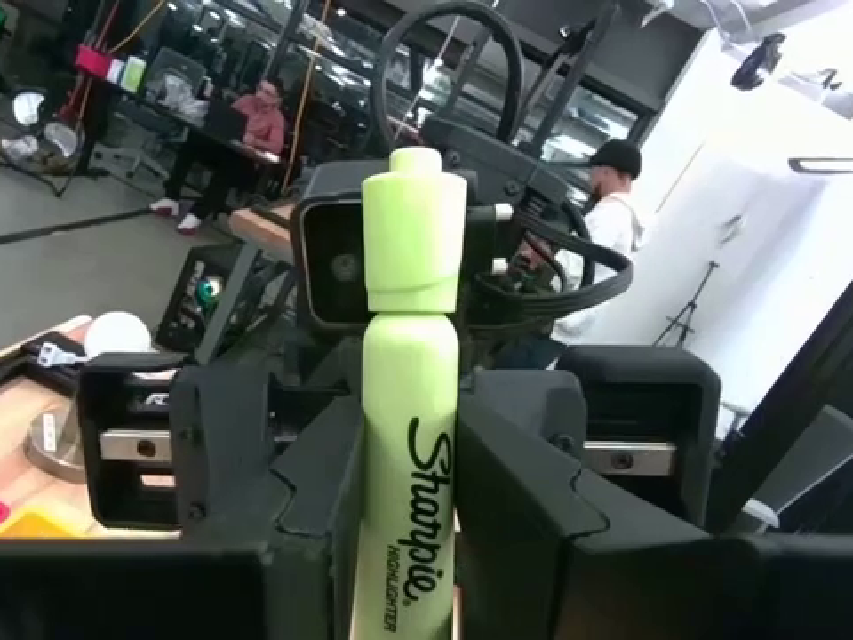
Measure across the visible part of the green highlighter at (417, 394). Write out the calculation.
Physical span: about 1.6 cm
Edge pixels: (363, 393), (457, 395)
Apparent span = sqrt((457 - 363)^2 + (395 - 393)^2) = 94 px
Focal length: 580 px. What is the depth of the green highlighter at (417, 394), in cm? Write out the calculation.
Distance from the camera = focal length * physical span / apparent span = 580 * 1.6 / 94 = 9.9 cm
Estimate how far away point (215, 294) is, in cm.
253.9
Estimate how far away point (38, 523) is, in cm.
40.8
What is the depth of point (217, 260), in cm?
257.4
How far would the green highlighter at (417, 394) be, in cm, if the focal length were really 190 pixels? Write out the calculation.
Distance from the camera = focal length * physical span / apparent span = 190 * 1.6 / 94 = 3.2 cm
